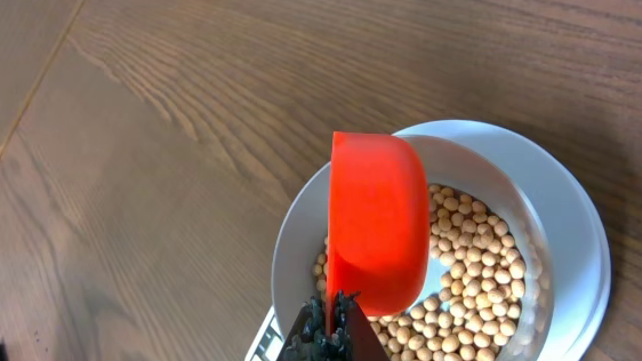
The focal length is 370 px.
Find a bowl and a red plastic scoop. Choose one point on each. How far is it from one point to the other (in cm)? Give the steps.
Bowl: at (458, 169), depth ≈ 17.0 cm
Red plastic scoop: at (377, 203), depth ≈ 10.4 cm
Difference in the image plane ≈ 5.0 cm
Depth difference = 17.0 − 10.4 = 6.6 cm
Straight-line distance = √(difference in the image plane² + depth difference²) = √(5.0² + 6.6²) = 8.3 cm
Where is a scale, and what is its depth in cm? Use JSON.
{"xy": [555, 192], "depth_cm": 16.8}
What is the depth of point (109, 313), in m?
0.386
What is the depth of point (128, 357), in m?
0.353
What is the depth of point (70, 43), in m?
0.639
